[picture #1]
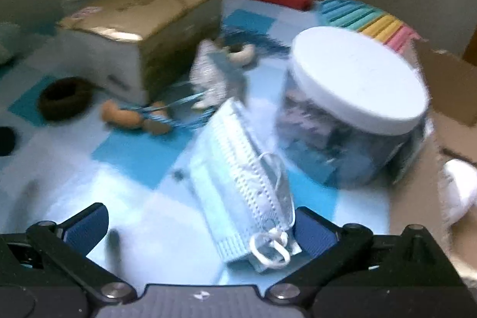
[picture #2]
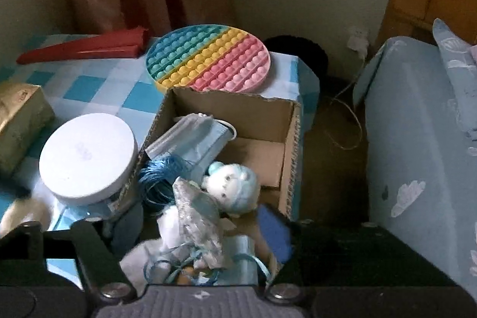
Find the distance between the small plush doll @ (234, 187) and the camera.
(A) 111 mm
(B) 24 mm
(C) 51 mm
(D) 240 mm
(D)
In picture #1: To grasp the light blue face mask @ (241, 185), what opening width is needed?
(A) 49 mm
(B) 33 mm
(A)
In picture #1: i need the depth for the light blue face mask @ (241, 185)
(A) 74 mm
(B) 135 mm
(B)
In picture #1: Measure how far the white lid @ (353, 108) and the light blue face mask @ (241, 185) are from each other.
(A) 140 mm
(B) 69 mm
(B)
